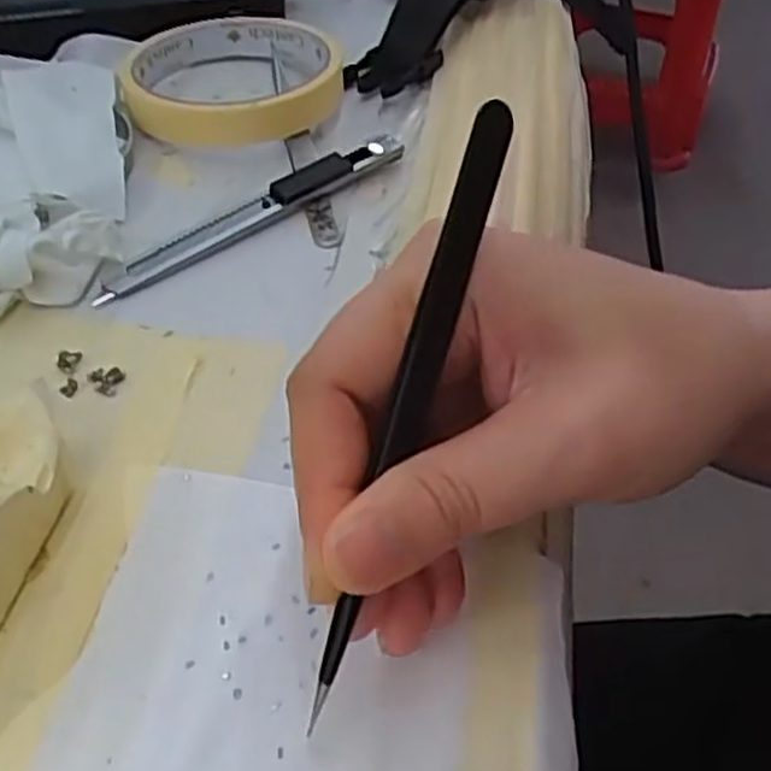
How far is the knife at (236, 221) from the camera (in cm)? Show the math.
Edge pixels: (91, 303), (402, 144)
Real span across the line of sight ≈ 12.2 cm
Span in the image = √((402 − 91)² + (303 − 144)²) = 349 px
Focal length ≈ 890 px
Depth = focal length × real span / span in the image = 890 × 12.2 / 349 = 31.1 cm
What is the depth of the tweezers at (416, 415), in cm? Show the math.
Edge pixels: (499, 99), (313, 728)
Real span across the line of sight ≈ 13.5 cm
Span in the image = √((499 − 313)² + (728 − 99)²) = 656 px
Depth = focal length × real span / span in the image = 890 × 13.5 / 656 = 18.3 cm
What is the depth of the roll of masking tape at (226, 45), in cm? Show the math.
Edge pixels: (121, 91), (342, 74)
Real span across the line of sight ≈ 9.1 cm
Span in the image = √((342 − 121)² + (91 − 74)²) = 222 px
Depth = focal length × real span / span in the image = 890 × 9.1 / 222 = 36.5 cm
